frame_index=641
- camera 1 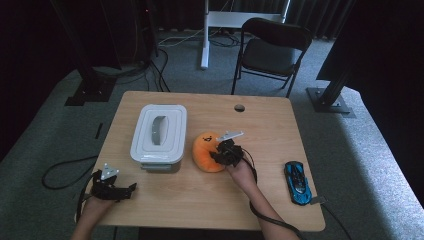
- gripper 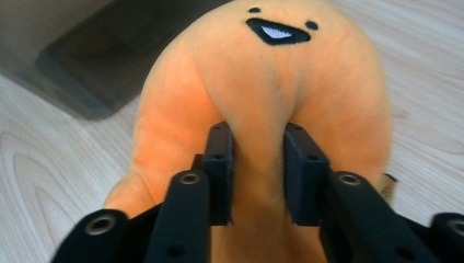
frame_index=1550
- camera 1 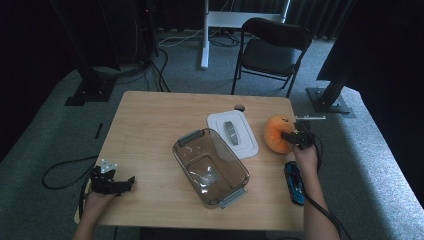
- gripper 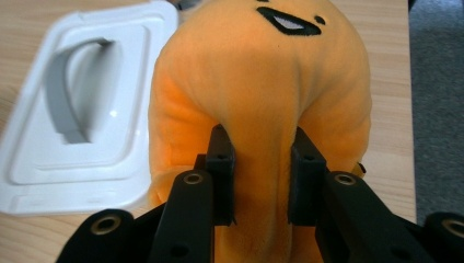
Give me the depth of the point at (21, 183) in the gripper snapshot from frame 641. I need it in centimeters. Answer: 17.6cm
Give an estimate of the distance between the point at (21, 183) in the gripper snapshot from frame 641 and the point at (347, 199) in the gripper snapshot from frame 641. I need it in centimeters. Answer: 22.0cm
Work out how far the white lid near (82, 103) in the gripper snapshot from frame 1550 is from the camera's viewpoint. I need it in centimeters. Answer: 24.8cm
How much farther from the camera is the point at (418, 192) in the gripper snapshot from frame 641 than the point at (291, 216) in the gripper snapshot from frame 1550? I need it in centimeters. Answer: 6.9cm
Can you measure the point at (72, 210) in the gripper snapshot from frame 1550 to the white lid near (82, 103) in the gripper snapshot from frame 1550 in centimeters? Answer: 11.0cm
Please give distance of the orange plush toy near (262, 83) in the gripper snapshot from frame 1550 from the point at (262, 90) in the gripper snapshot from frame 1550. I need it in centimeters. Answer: 0.3cm
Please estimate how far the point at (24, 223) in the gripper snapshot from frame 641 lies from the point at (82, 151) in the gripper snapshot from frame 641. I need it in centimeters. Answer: 5.8cm
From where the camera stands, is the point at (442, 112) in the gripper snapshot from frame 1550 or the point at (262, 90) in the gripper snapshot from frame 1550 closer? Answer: The point at (262, 90) in the gripper snapshot from frame 1550
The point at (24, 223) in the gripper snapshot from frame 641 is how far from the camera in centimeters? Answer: 16.2cm
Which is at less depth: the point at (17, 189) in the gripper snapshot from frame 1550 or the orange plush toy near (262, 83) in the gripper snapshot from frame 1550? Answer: The orange plush toy near (262, 83) in the gripper snapshot from frame 1550
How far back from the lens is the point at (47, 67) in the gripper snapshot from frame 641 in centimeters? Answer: 13.7cm
